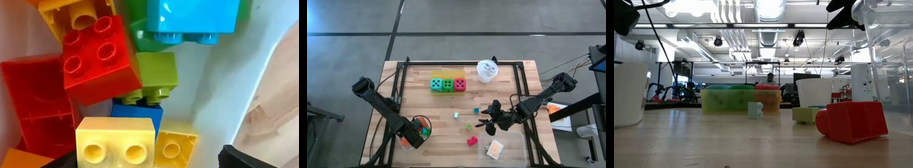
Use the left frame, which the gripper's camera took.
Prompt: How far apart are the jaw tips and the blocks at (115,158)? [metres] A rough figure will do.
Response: 0.03 meters

